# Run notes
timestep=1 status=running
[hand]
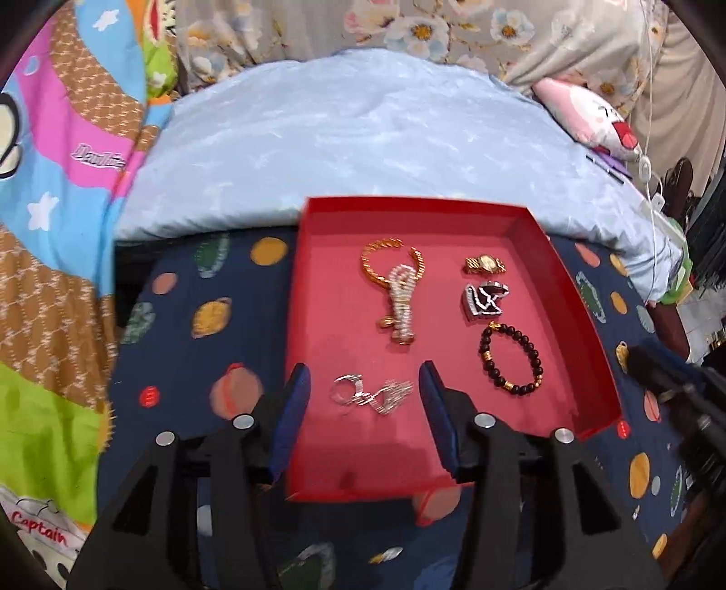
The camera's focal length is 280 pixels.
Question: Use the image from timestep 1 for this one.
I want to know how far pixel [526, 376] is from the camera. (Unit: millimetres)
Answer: The depth is 204 mm.

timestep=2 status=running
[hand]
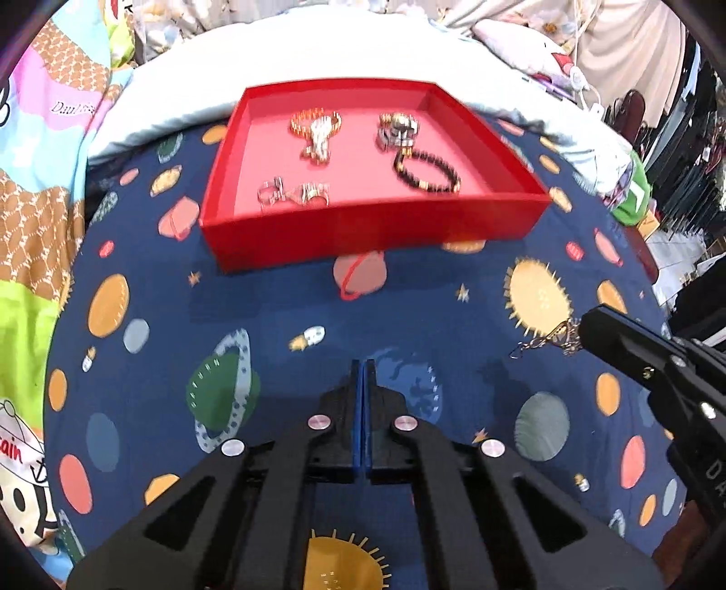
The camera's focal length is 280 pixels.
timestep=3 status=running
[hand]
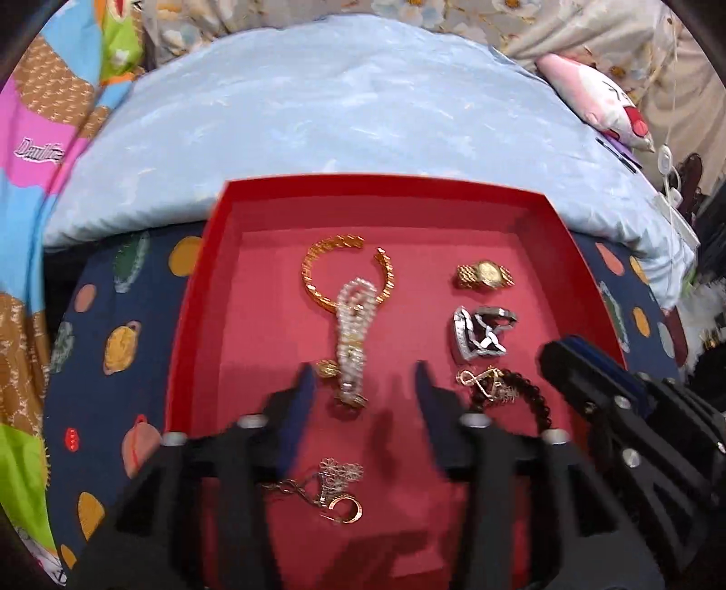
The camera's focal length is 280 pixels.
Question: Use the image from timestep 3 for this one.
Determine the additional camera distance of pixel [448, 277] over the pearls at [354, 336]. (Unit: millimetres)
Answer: Something like 40 mm.

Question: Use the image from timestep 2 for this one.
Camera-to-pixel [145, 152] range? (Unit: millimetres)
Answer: Estimated at 252 mm.

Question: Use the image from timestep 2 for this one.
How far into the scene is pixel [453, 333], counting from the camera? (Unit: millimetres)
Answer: About 168 mm.

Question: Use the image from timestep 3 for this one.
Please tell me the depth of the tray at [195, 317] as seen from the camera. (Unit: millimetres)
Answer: Roughly 119 mm from the viewpoint.

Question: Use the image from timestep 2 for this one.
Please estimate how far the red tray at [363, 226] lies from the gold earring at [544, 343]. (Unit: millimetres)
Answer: approx 149 mm

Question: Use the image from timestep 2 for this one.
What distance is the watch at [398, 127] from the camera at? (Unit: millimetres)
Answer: Roughly 254 mm.

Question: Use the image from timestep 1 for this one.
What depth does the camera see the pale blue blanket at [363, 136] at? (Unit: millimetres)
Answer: Estimated at 357 mm.

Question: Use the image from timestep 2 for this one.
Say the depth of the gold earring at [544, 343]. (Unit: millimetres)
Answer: 166 mm.

